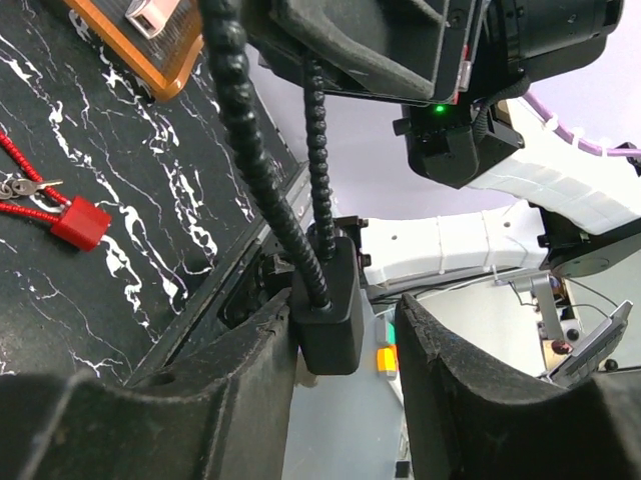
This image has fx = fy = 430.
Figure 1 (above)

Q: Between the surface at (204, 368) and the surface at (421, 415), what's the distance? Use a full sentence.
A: The straight-line distance between the surface at (204, 368) and the surface at (421, 415) is 0.045 m.
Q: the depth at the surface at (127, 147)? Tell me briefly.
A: The depth at the surface at (127, 147) is 0.429 m.
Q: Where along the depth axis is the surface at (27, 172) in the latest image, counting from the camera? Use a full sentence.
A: The estimated depth of the surface at (27, 172) in the latest image from the camera is 0.336 m.
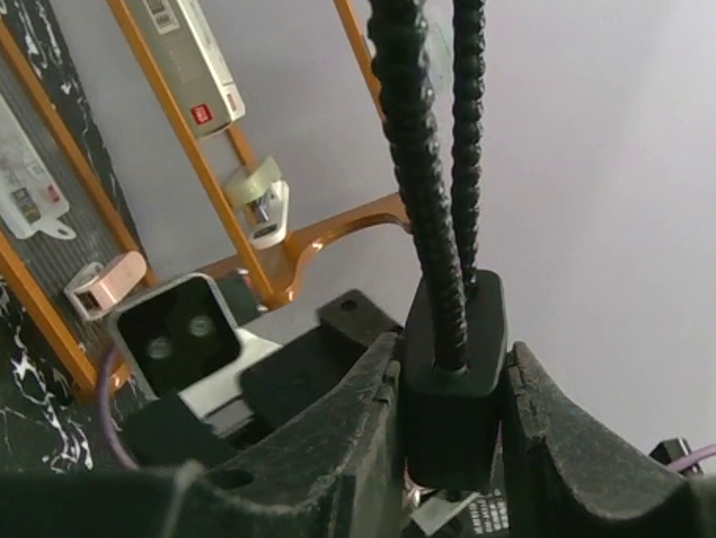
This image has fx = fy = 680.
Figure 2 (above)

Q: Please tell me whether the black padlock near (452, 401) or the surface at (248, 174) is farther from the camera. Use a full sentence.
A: Between the black padlock near (452, 401) and the surface at (248, 174), the one lying at greater depth is the surface at (248, 174).
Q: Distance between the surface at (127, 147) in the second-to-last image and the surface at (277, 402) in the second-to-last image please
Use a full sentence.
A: The surface at (277, 402) in the second-to-last image lies at a distance from the surface at (127, 147) in the second-to-last image of about 0.390 m.
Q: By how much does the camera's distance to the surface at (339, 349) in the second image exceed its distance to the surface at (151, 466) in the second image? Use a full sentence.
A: Compared with the surface at (151, 466) in the second image, the surface at (339, 349) in the second image is farther from the lens by 0.036 m.
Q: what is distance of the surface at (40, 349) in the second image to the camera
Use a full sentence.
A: Looking through the camera, the surface at (40, 349) in the second image is about 0.522 m away.
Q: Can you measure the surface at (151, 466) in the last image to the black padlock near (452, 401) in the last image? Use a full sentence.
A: distance from the surface at (151, 466) in the last image to the black padlock near (452, 401) in the last image is roughly 0.139 m
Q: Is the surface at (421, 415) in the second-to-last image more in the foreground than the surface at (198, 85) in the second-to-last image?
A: yes
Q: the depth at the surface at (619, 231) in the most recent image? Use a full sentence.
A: Along the camera's viewing axis, the surface at (619, 231) in the most recent image is 0.709 m out.
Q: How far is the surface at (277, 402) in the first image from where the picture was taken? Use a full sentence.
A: The camera sees the surface at (277, 402) in the first image at a depth of 0.104 m.
